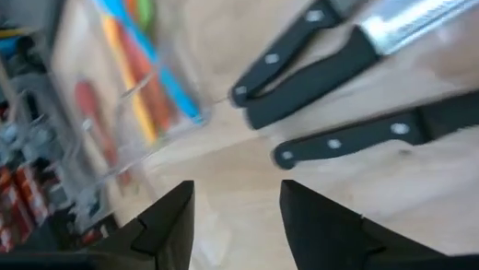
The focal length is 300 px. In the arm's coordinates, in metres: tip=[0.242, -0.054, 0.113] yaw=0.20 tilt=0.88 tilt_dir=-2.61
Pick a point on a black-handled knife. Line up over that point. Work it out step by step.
Black-handled knife: pixel (422, 124)
Spot straight below the gripper: (375, 96)
Gap right in the picture ≈ 0.029 m
Gap up in the picture ≈ -0.001 m
Picture right, in the arm's axes = (cos(yaw), sin(yaw)) = (cos(0.20), sin(0.20)) = (0.980, 0.199)
Picture up, in the arm's axes = (-sin(yaw), cos(yaw)) = (-0.199, 0.980)
Move = gap right × picture right + gap up × picture up = 0.029 × (0.980, 0.199) + (-0.001) × (-0.199, 0.980) = (0.029, 0.005) m
Goal = tip + move = (0.242, -0.054) + (0.029, 0.005) = (0.271, -0.049) m
Length of the move = √(0.029² + 0.005²) = 0.029 m
Already lined up (within 0.02 m)? 0.029 ≥ 0.02, so no
